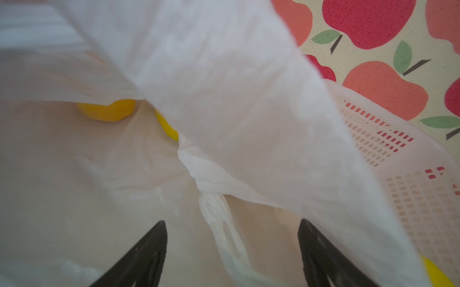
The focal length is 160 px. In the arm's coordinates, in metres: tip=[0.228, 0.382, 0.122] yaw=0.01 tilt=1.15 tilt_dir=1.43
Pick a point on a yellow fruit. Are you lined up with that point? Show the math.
Yellow fruit: pixel (112, 113)
Going straight down, the gripper lands at: (199, 247)
Gap right in the picture: about -0.131 m
Gap up in the picture: about 0.132 m
Picture right, in the arm's axes = (cos(yaw), sin(yaw)) = (cos(0.01), sin(0.01)) = (1.000, 0.010)
Picture up, in the arm's axes = (-sin(yaw), cos(yaw)) = (-0.010, 1.000)
Move = gap right * picture right + gap up * picture up = -0.131 * (1.000, 0.010) + 0.132 * (-0.010, 1.000) = (-0.132, 0.131) m
Target = tip + move = (0.228, 0.382) + (-0.132, 0.131) = (0.096, 0.513) m
Length of the move = sqrt((-0.132)^2 + 0.131^2) = 0.186 m
Lined up (within 0.02 m)? 0.186 >= 0.02, so no
